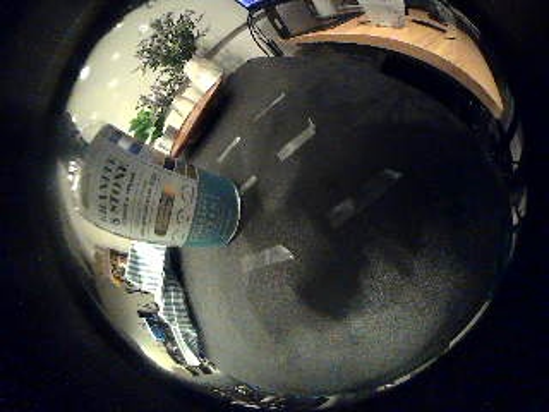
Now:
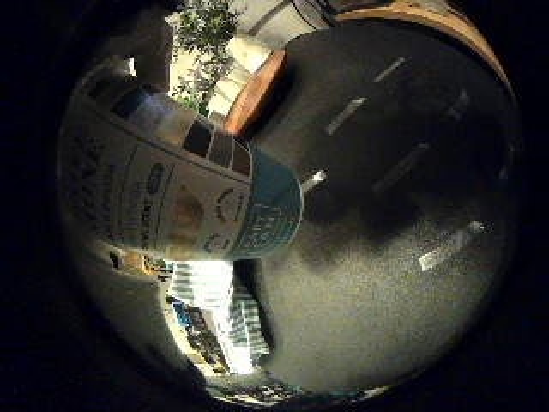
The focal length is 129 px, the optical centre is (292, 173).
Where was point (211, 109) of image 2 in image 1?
[167, 123]
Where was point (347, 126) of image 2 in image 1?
[226, 157]
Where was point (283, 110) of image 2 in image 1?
[208, 137]
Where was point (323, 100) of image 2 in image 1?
[225, 133]
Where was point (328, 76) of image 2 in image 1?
[236, 111]
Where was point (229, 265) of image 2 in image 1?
[161, 254]
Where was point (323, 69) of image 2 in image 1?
[238, 103]
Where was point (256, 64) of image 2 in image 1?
[206, 86]
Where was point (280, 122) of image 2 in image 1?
[204, 147]
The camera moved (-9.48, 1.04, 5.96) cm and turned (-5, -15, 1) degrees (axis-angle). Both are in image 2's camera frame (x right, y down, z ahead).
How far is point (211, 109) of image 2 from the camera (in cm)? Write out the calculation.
In image 1: (167, 123)
Lens distortion: too large to triangulate
Depth by eye ≈ 40.7 cm
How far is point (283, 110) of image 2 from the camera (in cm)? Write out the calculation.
In image 1: (208, 137)
Lens distortion: too large to triangulate
Depth by eye ≈ 20.2 cm
